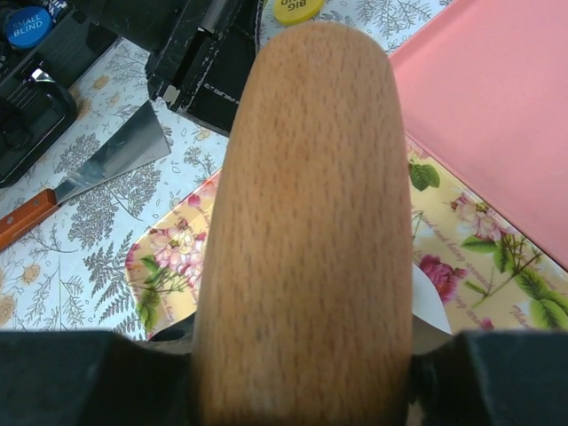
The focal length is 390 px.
- closer to camera: the point at (251, 17) or the point at (43, 348)?
- The point at (43, 348).
- closer to camera: the point at (453, 378) or the point at (102, 30)?
- The point at (453, 378).
- closer to camera: the point at (329, 136) or the point at (414, 60)?
- The point at (329, 136).
- How far apart, point to point, are the point at (102, 30) and the point at (409, 136)?
- 0.39 m.
